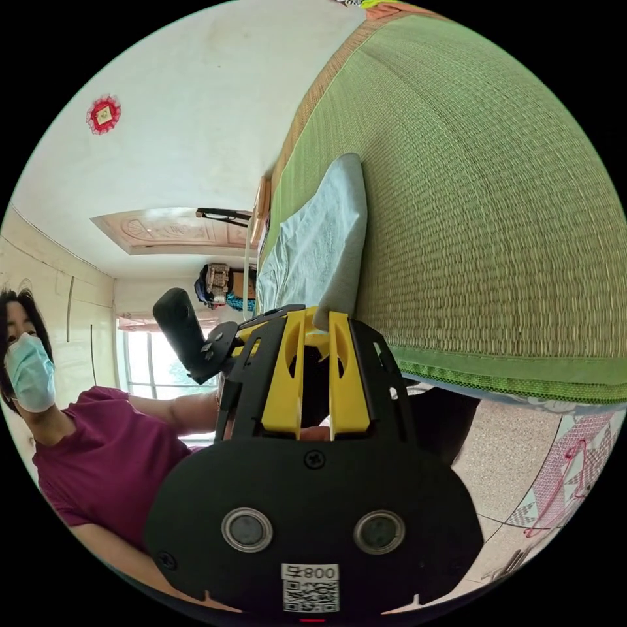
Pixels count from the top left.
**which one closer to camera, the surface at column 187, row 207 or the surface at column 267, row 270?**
Should be the surface at column 267, row 270.

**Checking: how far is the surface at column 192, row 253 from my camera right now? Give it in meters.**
Roughly 2.58 metres.

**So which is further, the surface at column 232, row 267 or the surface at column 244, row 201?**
Probably the surface at column 232, row 267.

